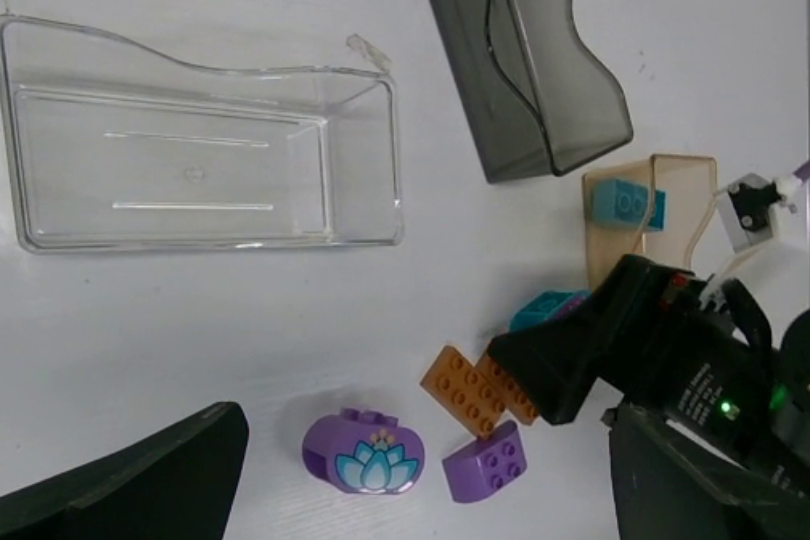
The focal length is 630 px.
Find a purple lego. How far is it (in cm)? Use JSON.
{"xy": [481, 468], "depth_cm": 40.6}
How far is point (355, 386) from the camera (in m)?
0.370
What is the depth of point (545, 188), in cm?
45.2
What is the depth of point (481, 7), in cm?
40.5
